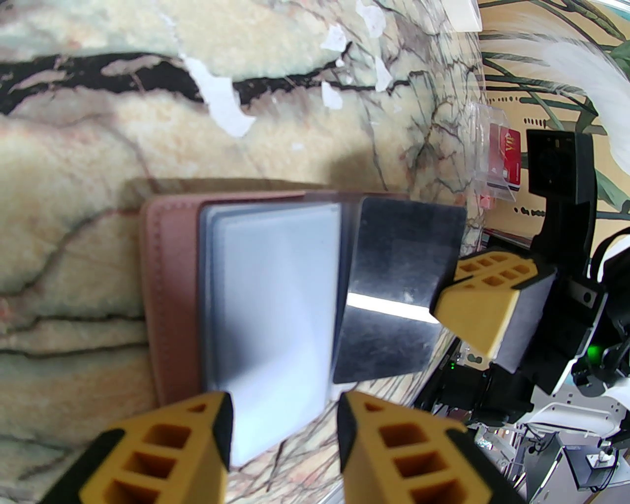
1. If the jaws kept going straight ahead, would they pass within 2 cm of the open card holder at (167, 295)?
Nope.
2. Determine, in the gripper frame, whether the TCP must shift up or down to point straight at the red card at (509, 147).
Up.
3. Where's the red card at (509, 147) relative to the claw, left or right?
Right.
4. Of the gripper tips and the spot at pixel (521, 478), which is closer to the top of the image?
The gripper tips.
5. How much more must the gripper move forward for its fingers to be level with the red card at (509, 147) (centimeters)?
30.4 cm.
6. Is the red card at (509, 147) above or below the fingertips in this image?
Above.
